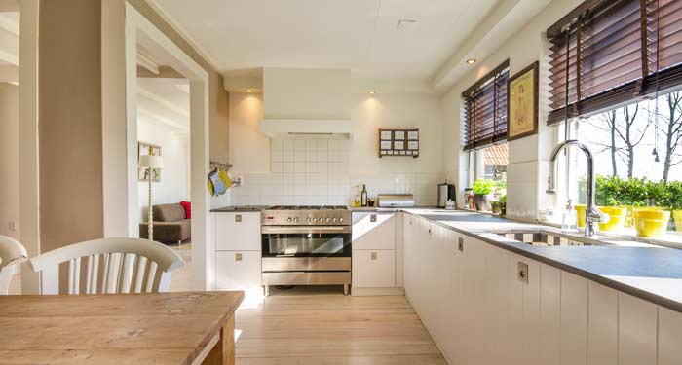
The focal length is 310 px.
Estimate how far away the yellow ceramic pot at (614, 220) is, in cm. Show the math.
Endpoints: (599, 209), (627, 209)
True span ≈ 13.7 cm
Span in the image = 627 − 599 = 28 px
Depth = focal length × true span / span in the image = 310 × 13.7 / 28 = 151.7 cm
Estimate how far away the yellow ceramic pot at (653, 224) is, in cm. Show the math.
Endpoints: (632, 215), (670, 215)
True span ≈ 16.1 cm
Span in the image = 670 − 632 = 38 px
Depth = focal length × true span / span in the image = 310 × 16.1 / 38 = 131.3 cm
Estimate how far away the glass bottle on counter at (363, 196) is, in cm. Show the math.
Endpoints: (364, 183), (363, 207)
True span ≈ 27.8 cm
Span in the image = √((364 − 363)² + (207 − 183)²) = 24 px
Depth = focal length × true span / span in the image = 310 × 27.8 / 24 = 359.1 cm
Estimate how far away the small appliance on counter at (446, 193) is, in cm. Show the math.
Endpoints: (444, 182), (444, 207)
True span ≈ 29.0 cm
Span in the image = 207 − 182 = 25 px
Depth = focal length × true span / span in the image = 310 × 29.0 / 25 = 359.6 cm
